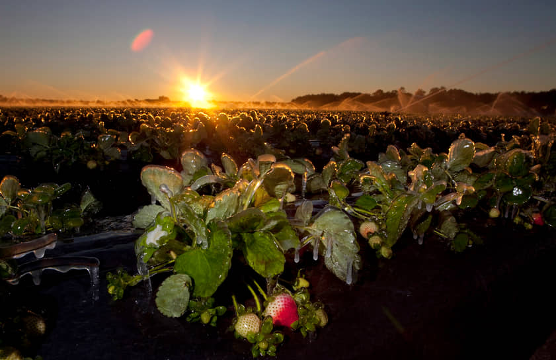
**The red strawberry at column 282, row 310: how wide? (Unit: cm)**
3.0

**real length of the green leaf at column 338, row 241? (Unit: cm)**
7.8

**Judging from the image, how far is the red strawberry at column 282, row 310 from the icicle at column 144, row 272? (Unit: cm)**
14.7

